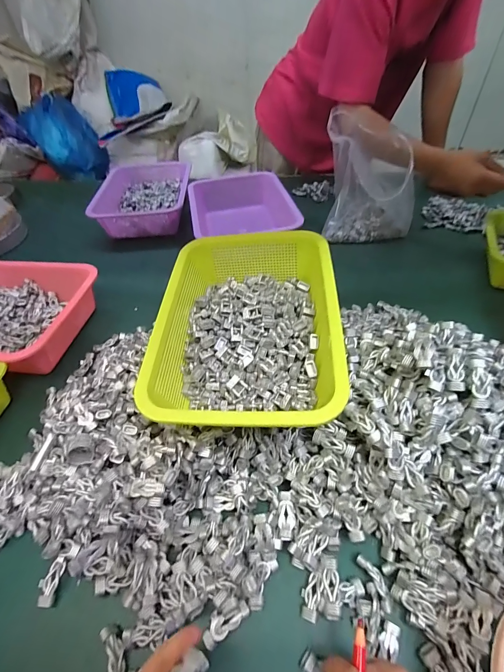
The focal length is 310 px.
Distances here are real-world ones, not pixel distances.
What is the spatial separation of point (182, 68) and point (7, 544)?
6.449ft

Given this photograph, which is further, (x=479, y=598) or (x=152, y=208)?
(x=152, y=208)

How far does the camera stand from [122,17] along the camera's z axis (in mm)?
1375

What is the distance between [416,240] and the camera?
0.673 m

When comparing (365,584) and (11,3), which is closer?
(365,584)

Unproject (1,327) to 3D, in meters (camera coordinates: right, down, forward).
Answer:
(-0.426, -0.014, 0.527)

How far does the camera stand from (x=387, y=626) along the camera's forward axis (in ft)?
0.883

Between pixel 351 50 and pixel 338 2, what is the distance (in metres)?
0.123

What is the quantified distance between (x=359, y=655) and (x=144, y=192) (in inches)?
36.77

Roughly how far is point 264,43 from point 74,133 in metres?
0.927

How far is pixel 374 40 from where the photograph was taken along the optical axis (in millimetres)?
598

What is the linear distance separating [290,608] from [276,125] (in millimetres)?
1128

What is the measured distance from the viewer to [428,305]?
543mm

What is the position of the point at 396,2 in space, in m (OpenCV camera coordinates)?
(0.269, -0.622, 0.579)

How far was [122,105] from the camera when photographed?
1.386 metres

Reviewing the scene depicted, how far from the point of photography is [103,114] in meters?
1.463

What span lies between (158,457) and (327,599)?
200mm

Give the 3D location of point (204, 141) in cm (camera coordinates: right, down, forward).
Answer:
(-21.9, -89.4, 142.9)

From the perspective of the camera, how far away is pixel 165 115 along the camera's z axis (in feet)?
4.351

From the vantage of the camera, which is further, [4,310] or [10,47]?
[10,47]

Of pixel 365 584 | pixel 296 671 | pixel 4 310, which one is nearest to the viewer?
pixel 296 671

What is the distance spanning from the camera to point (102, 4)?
1.320 metres

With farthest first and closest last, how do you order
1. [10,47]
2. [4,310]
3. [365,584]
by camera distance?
[10,47] → [4,310] → [365,584]
